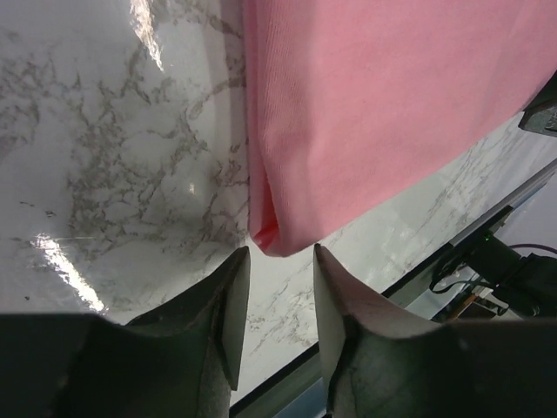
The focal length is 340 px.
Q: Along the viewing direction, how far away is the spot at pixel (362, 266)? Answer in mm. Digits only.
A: 285
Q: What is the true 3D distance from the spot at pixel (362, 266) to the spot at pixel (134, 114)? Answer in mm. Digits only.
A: 235
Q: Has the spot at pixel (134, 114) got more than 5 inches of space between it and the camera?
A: no
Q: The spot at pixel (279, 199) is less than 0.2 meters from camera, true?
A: yes
